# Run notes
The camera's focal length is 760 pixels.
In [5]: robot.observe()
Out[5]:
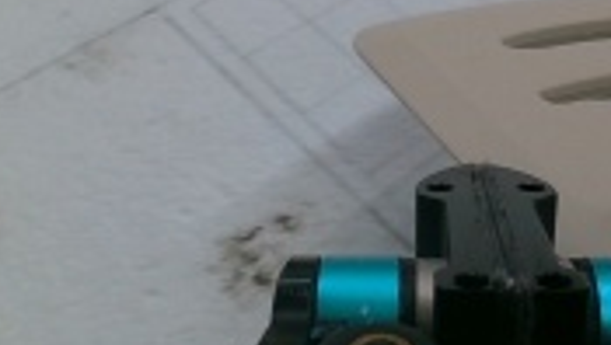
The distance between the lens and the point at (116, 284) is 0.158 metres.
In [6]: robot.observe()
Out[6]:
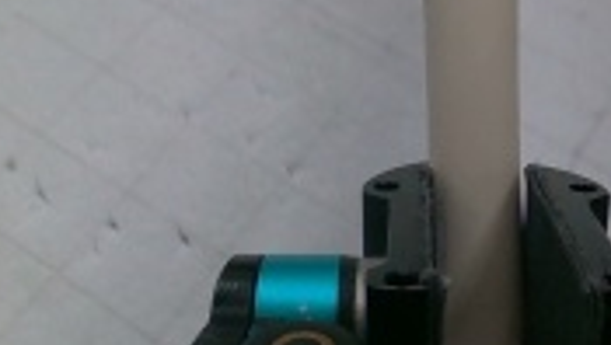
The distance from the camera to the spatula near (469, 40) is 0.094 metres.
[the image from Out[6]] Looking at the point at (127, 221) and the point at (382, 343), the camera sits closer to the point at (382, 343).
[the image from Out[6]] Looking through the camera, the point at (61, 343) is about 0.143 metres away.
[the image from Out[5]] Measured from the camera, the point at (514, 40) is 0.169 metres away.
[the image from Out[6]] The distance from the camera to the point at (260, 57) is 0.169 metres.
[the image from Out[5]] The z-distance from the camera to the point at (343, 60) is 0.189 metres.
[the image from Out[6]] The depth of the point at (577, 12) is 0.170 metres.
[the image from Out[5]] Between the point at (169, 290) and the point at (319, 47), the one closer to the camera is the point at (169, 290).
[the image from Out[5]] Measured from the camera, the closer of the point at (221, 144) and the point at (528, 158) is the point at (528, 158).
